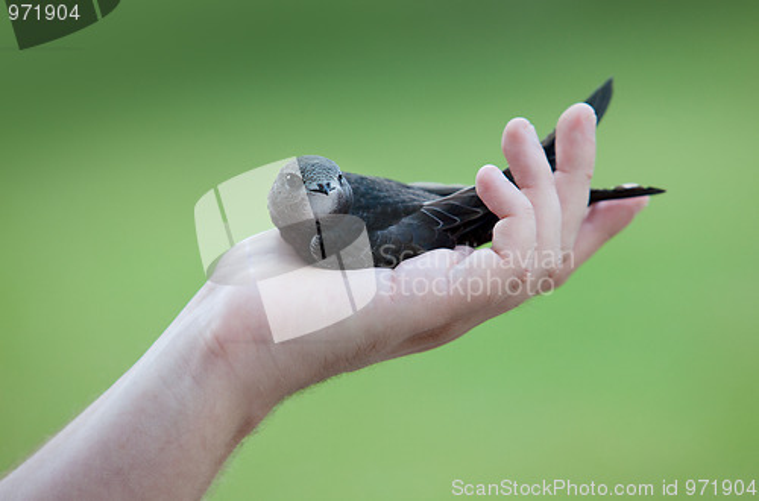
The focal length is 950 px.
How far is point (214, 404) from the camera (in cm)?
33.6
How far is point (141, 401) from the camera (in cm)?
33.0
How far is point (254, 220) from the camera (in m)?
0.407
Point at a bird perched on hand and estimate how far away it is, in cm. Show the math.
Position in the image: (393, 207)
Edges: (275, 222), (658, 189)
Size in the image = √((658 − 275)² + (222 − 189)²) = 384 px
Physical size ≈ 16.0 cm
Depth = focal length × physical size / size in the image = 950 × 16.0 / 384 = 39.6 cm
